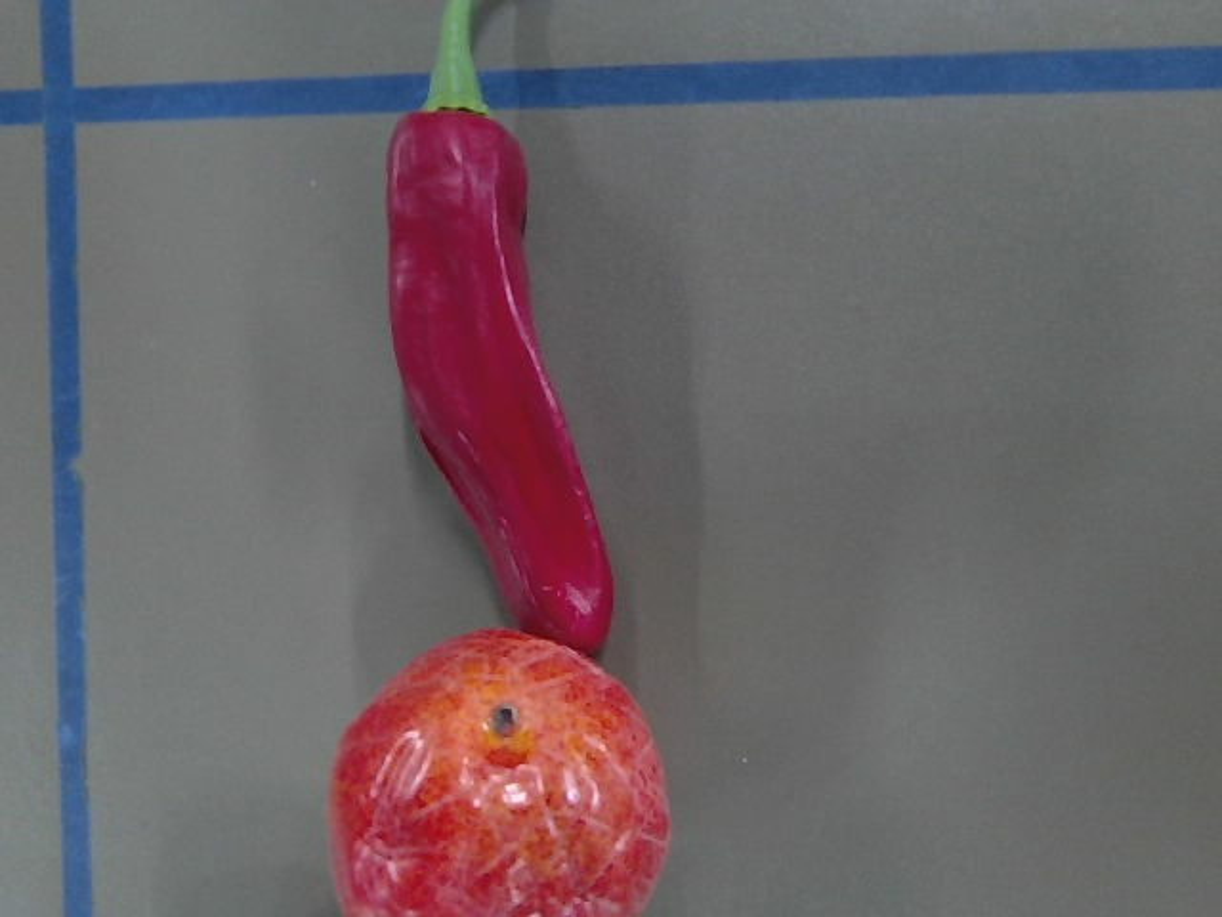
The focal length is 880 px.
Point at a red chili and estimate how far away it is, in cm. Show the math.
Position in the image: (482, 396)
Opposite edges: (396, 355), (534, 325)
Size in pixels = sqrt((534 - 396)^2 + (355 - 325)^2) = 141 px
Physical size ≈ 3.3 cm
Distance = focal length * physical size / size in pixels = 880 * 3.3 / 141 = 20.6 cm
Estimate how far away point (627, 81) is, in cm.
22.9
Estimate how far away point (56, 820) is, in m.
0.272
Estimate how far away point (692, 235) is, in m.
0.230
